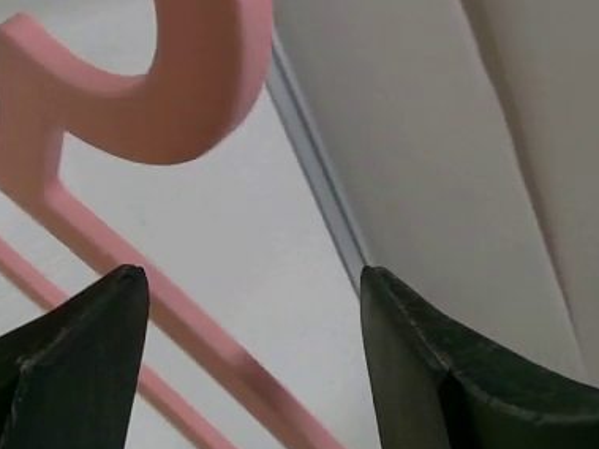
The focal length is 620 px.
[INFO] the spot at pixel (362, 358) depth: 59.7 centimetres.
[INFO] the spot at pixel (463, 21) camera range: 55.7 centimetres.
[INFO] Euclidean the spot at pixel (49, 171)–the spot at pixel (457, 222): 53.5 centimetres.
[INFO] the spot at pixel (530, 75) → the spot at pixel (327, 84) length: 19.1 centimetres.
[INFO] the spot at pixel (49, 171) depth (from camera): 13.7 centimetres.
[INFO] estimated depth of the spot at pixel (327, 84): 62.1 centimetres.
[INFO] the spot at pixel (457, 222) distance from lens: 62.7 centimetres.
